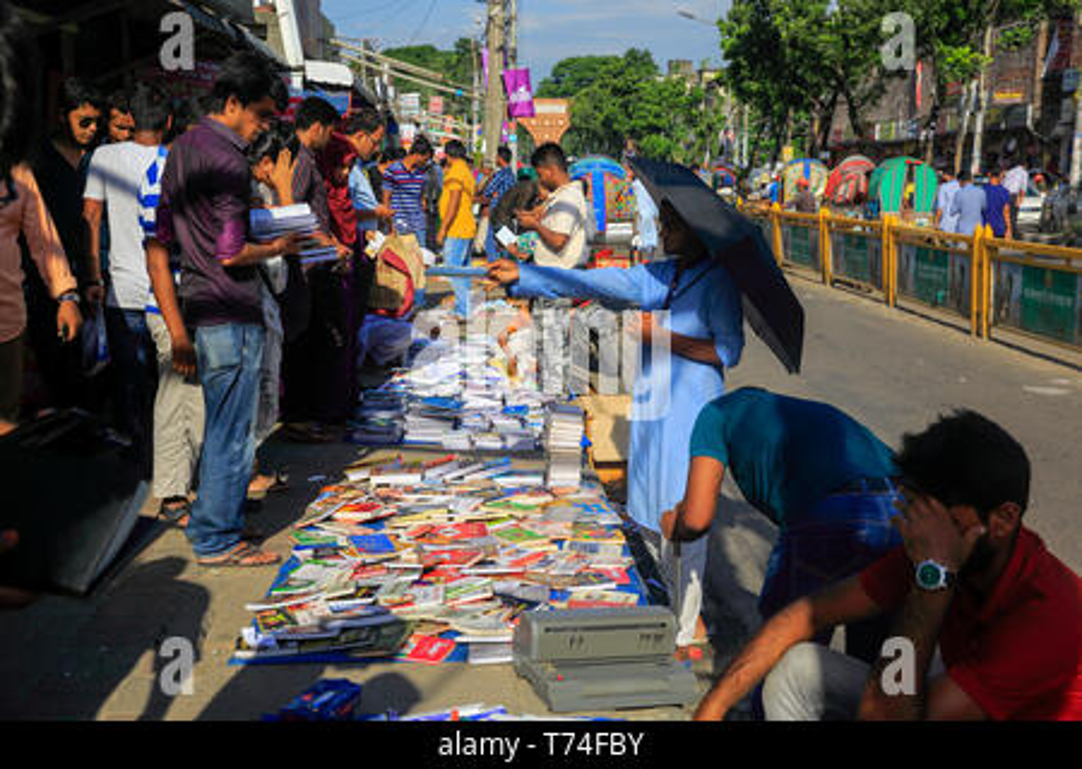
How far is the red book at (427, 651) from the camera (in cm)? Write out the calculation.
Edges: (403, 646), (453, 651)
Real span ≈ 18.6 cm
Apparent span = √((453 − 403)² + (651 − 646)²) = 50 px
Focal length ≈ 1040 px
Distance from the camera = focal length × real span / apparent span = 1040 × 18.6 / 50 = 386.9 cm
